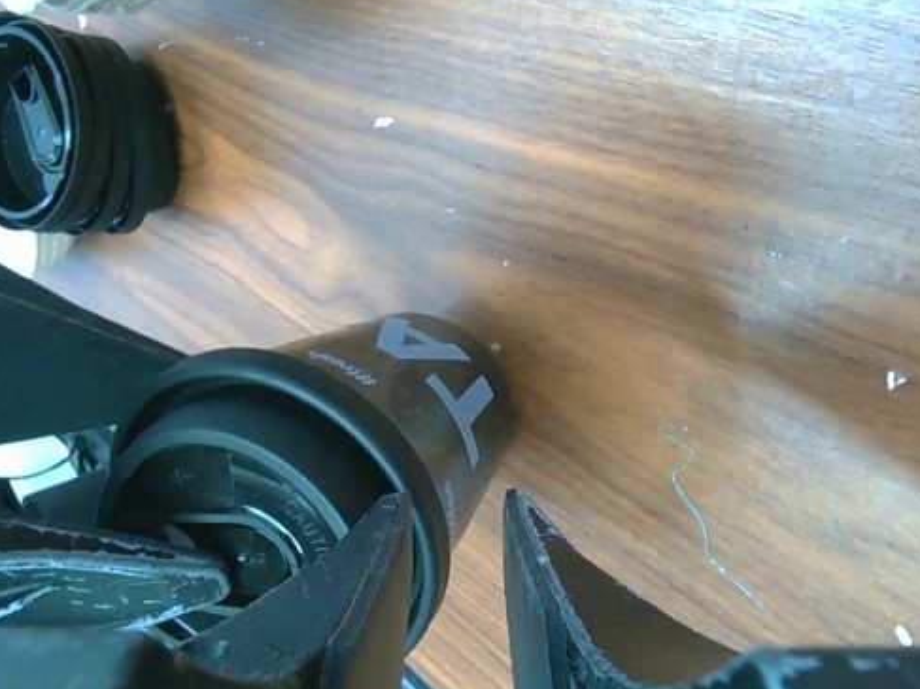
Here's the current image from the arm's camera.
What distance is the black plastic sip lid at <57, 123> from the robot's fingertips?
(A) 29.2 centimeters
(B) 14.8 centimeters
A
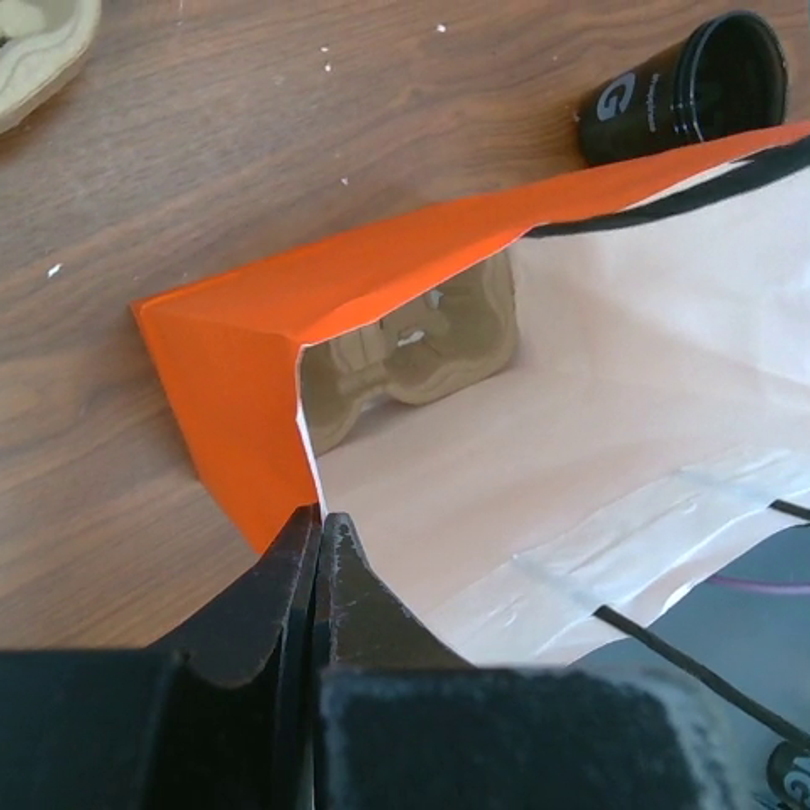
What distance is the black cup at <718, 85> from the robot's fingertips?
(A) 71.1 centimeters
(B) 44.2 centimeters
B
